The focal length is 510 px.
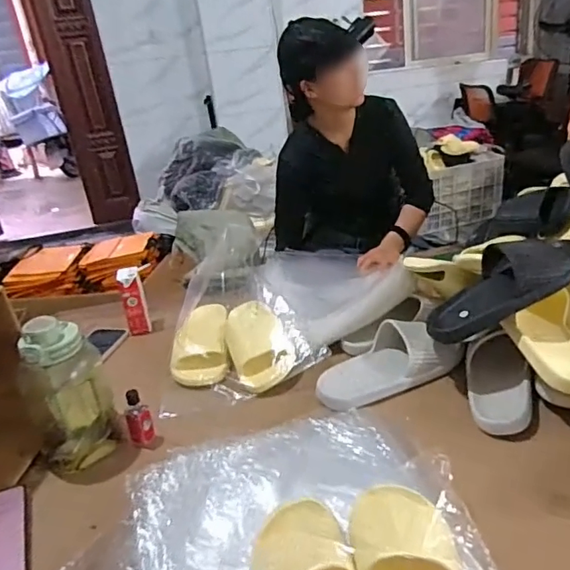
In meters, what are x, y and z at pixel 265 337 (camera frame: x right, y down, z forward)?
(-0.030, 0.089, 0.905)

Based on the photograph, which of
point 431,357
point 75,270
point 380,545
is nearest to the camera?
point 380,545

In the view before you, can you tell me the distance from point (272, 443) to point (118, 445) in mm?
246

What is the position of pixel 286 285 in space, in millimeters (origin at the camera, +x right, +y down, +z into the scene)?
(9, -3, 1163)

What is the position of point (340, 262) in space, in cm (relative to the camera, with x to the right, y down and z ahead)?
(15.1, -6.4, 132.5)

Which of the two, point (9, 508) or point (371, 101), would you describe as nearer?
point (9, 508)

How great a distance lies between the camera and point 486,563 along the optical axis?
52.2cm

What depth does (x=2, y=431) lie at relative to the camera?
848 mm

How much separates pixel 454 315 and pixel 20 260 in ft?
7.757

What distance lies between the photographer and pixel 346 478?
672 mm

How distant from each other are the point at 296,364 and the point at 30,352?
39.9cm

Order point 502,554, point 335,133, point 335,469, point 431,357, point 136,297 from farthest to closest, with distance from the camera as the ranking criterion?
point 335,133 → point 136,297 → point 431,357 → point 335,469 → point 502,554

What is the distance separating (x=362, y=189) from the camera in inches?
61.09

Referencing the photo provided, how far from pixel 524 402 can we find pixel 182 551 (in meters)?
0.500

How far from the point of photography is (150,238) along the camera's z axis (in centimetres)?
249.3

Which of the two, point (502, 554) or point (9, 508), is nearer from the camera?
point (502, 554)

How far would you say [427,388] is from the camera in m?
0.844

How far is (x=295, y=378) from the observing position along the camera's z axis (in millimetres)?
878

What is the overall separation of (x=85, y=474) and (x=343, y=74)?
1.088 metres

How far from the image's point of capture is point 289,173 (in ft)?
4.962

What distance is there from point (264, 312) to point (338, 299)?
224 millimetres

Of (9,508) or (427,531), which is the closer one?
(427,531)

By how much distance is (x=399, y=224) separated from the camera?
142.5 centimetres
